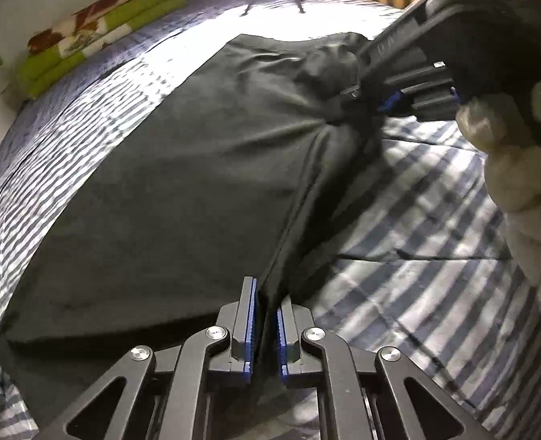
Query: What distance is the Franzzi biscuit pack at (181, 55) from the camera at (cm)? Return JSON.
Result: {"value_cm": null}
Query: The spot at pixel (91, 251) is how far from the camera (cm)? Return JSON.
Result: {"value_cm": 15}
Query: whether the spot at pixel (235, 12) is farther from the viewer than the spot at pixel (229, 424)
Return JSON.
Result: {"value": true}
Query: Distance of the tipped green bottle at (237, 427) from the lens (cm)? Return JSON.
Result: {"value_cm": null}
